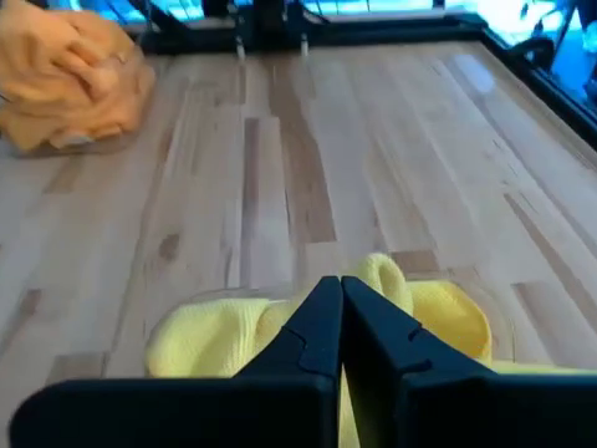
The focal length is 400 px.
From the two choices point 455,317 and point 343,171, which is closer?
point 455,317

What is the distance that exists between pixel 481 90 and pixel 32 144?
23.26 inches

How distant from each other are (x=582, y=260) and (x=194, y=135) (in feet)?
1.432

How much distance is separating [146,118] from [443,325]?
0.481 metres

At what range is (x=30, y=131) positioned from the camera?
0.449 metres

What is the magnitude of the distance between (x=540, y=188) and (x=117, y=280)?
16.69 inches

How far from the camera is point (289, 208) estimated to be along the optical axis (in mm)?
405

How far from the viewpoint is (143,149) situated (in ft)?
1.595

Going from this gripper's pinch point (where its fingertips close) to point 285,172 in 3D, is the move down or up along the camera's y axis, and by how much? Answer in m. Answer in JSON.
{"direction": "up", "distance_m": 0.076}

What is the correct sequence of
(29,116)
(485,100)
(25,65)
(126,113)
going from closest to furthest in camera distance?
(25,65)
(29,116)
(126,113)
(485,100)

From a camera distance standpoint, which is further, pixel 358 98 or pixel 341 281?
pixel 358 98

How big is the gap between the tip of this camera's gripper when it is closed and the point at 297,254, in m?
0.253

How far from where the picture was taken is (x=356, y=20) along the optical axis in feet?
2.457

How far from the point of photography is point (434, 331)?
0.184 metres

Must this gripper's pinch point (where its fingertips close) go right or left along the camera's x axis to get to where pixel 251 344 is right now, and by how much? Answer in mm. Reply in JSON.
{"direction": "left", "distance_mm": 32}

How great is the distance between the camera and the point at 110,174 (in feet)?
1.480

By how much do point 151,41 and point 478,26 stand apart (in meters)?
0.574

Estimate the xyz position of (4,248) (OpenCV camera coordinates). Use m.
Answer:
(-0.273, 0.023, 0.375)

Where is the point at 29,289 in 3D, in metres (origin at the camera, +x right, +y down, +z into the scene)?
(-0.227, 0.055, 0.340)

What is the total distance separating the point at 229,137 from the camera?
0.501m

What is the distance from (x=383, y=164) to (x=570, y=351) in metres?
0.252

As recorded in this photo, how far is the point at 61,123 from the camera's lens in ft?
1.473

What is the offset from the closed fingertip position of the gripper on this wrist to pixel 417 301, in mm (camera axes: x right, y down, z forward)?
(44, 18, 80)

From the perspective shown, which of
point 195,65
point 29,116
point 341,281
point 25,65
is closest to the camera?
point 341,281

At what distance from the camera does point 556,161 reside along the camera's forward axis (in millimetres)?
450

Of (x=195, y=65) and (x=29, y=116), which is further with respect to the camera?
(x=195, y=65)

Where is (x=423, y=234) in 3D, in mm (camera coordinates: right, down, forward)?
(117, 10, 374)
